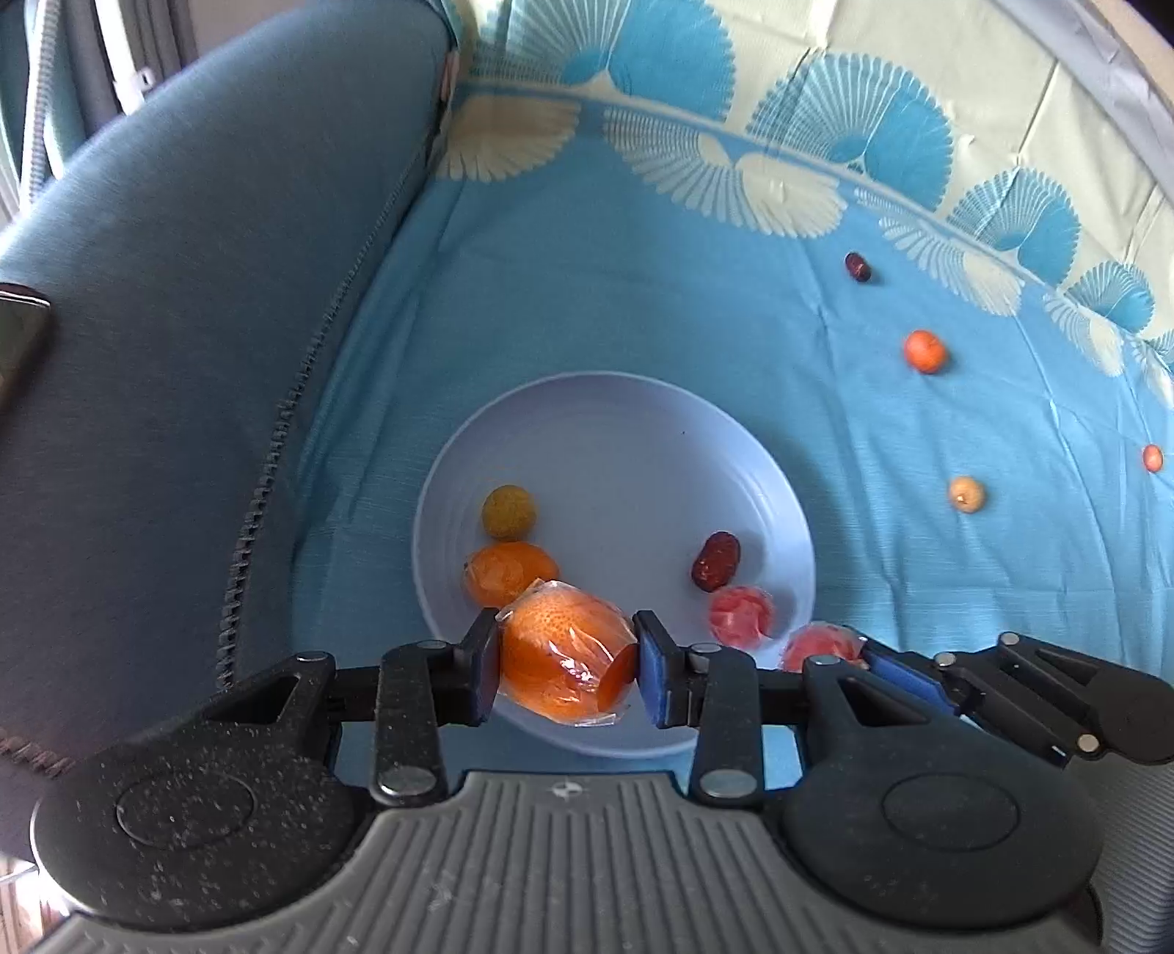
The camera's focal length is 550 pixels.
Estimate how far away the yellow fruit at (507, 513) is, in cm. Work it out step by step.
True size: about 2.7 cm
Edges: (480, 513), (537, 513)
Size in the image = 537 - 480 = 57 px
Depth = focal length * true size / size in the image = 550 * 2.7 / 57 = 26.1 cm
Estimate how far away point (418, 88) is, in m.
0.35
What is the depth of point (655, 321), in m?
0.36
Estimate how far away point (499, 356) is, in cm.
32.8
